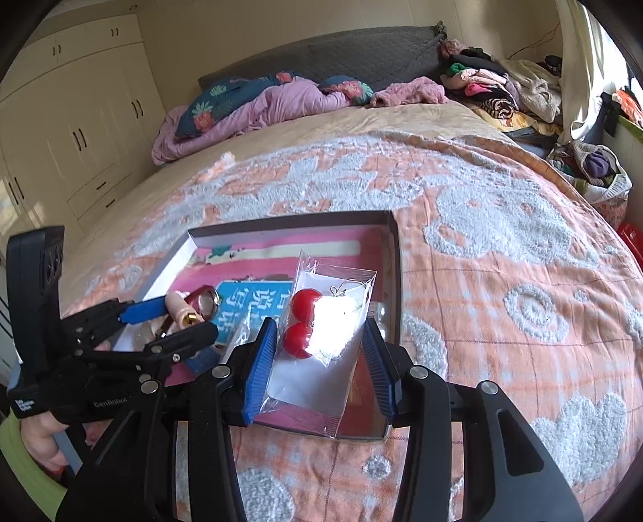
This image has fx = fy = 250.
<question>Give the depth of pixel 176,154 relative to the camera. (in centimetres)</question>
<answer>130.4 centimetres</answer>
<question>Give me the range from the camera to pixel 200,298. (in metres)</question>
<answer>0.242 metres</answer>
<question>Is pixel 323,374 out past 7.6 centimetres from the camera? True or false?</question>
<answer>True</answer>
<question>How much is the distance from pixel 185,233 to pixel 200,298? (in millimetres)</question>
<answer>155 millimetres</answer>
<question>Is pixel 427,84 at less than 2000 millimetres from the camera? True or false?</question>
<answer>True</answer>
